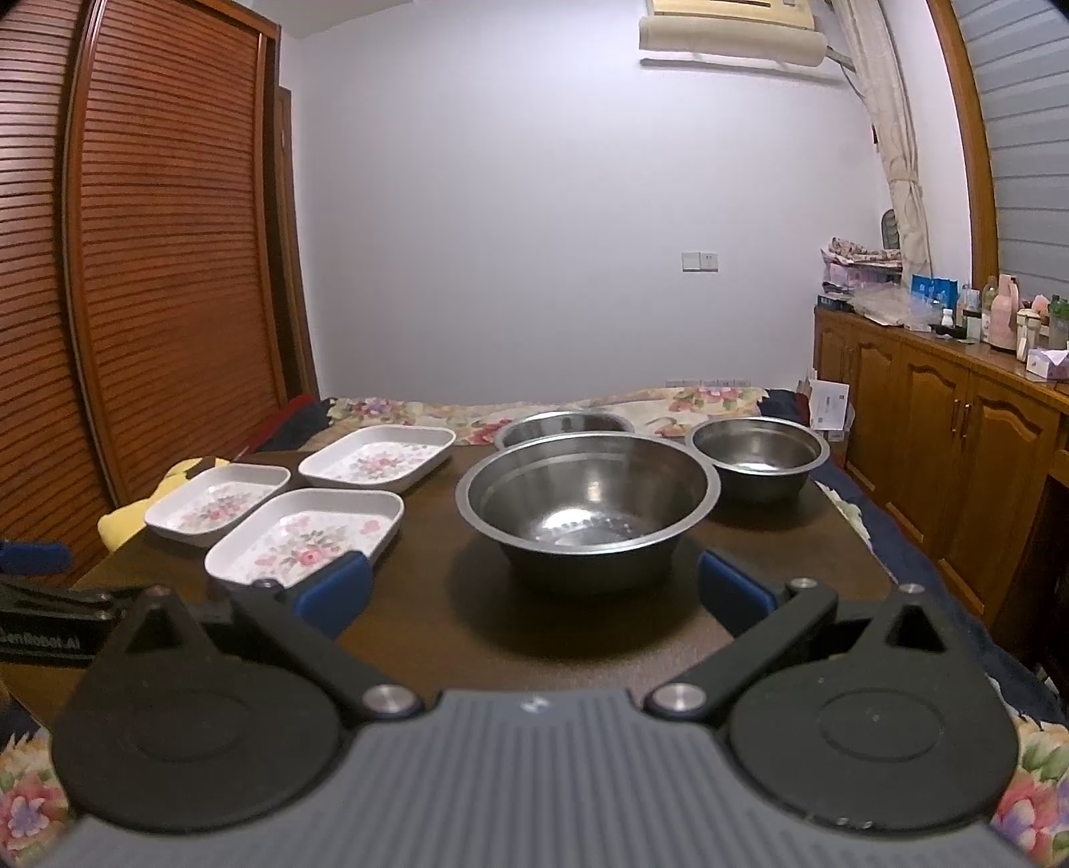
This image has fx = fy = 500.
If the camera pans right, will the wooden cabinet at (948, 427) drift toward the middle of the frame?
yes
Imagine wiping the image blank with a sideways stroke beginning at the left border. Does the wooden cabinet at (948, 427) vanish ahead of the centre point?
no
